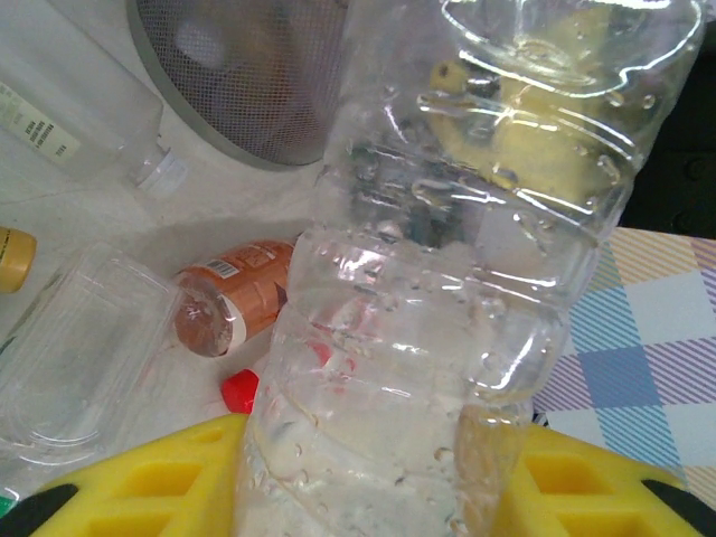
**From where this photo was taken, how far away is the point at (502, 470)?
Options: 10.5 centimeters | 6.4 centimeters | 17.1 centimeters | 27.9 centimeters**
6.4 centimeters

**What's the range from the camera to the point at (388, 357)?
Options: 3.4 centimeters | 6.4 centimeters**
6.4 centimeters

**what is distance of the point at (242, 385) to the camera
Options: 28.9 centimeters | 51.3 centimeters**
28.9 centimeters

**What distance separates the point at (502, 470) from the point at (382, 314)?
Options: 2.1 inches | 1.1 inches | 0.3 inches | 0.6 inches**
1.1 inches

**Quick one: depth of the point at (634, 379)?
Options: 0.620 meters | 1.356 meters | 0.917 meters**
0.620 meters

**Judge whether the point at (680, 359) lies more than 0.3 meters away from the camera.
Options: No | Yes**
Yes

